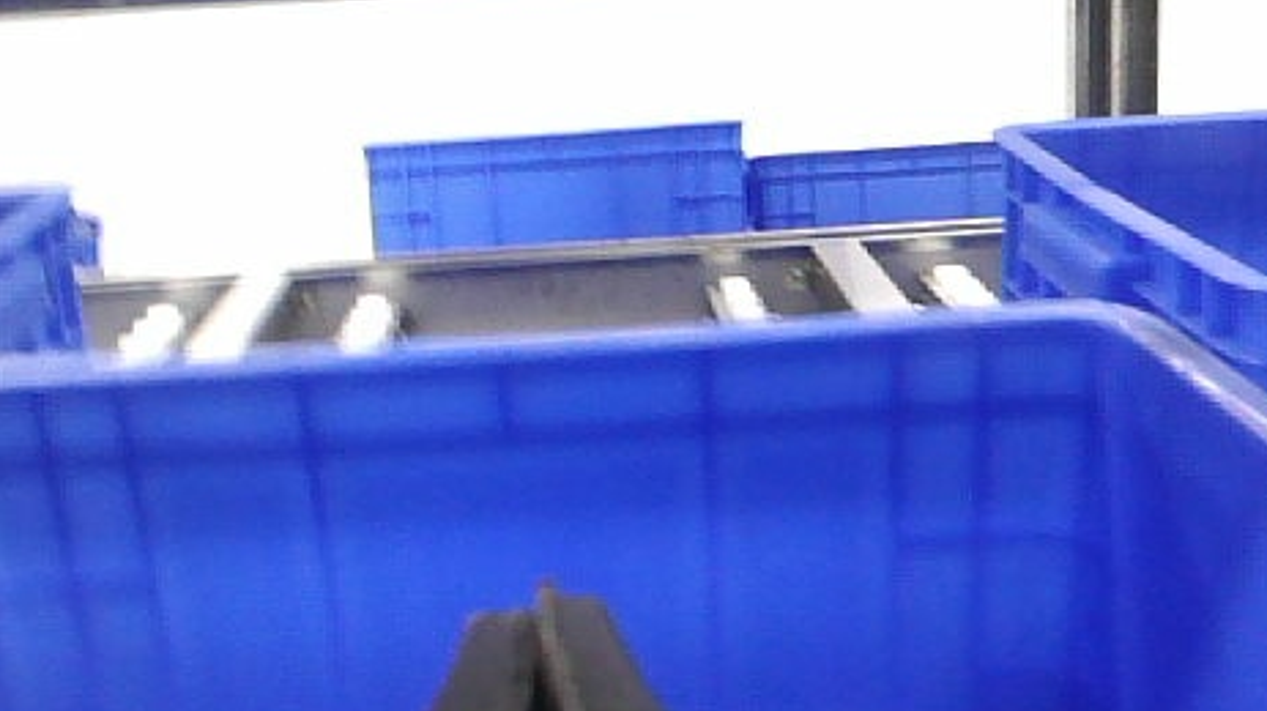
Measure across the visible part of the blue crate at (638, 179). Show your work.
Real size ≈ 42.1 cm
Edges: (373, 200), (741, 176)
Size in pixels = √((741 - 373)² + (200 - 176)²) = 369 px
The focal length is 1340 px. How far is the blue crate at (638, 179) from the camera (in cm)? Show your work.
Distance = focal length · real size / size in pixels = 1340 · 42.1 / 369 = 152.9 cm
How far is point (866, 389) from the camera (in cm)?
46.2
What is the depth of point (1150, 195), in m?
0.770
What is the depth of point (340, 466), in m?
0.476
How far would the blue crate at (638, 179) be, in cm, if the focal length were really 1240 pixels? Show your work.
Distance = focal length · real size / size in pixels = 1240 · 42.1 / 369 = 141.5 cm
